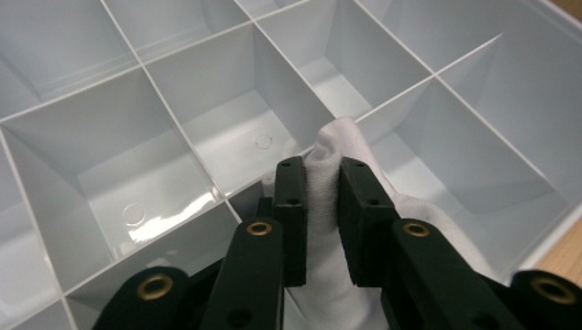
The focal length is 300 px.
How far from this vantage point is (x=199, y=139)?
0.854 feet

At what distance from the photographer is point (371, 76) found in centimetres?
28.4

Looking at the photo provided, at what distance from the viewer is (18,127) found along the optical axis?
18.0 cm

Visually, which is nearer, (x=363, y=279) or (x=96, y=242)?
(x=363, y=279)

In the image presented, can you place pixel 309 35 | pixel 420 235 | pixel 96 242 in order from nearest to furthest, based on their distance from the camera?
1. pixel 420 235
2. pixel 96 242
3. pixel 309 35

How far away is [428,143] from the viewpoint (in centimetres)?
26.3

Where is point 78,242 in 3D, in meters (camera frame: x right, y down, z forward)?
(-0.131, 0.048, 0.182)

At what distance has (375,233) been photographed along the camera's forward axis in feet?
0.249

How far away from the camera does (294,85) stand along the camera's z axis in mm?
223

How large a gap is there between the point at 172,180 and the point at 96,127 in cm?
6.6

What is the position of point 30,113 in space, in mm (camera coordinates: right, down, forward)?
(-157, -31, 178)

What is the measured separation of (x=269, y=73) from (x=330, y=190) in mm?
169

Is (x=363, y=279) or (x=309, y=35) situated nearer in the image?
(x=363, y=279)

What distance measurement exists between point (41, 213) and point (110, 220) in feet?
0.206

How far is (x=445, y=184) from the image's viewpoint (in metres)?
0.269

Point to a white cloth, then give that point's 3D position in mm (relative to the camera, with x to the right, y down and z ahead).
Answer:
(323,233), at (11, 24, 104)

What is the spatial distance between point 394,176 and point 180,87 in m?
0.197

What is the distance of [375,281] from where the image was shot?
7.9cm
